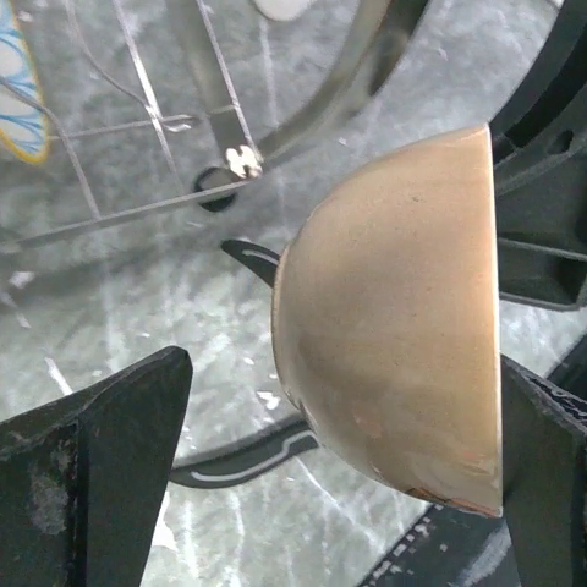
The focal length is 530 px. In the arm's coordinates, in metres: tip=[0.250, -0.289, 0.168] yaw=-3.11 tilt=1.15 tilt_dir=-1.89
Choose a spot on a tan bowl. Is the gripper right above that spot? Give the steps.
Tan bowl: pixel (387, 292)
Spot straight below the gripper: (333, 358)
Offset right in the picture ≈ -0.011 m (as if seen from straight overhead; perspective puts the point's pixel right of the landing spot)
Offset up in the picture ≈ 0.013 m
Picture right, in the arm's axes = (cos(yaw), sin(yaw)) = (cos(-3.11), sin(-3.11)) = (-1.000, -0.032)
Picture up, in the arm's axes = (-sin(yaw), cos(yaw)) = (0.032, -1.000)
Move = offset right * picture right + offset up * picture up = -0.011 * (-1.000, -0.032) + 0.013 * (0.032, -1.000) = (0.011, -0.013) m
Target = tip + move = (0.250, -0.289) + (0.011, -0.013) = (0.261, -0.302) m
Distance to move = sqrt(0.011^2 + (-0.013)^2) = 0.017 m
Lined up (within 0.02 m)? 0.017 < 0.02, so yes
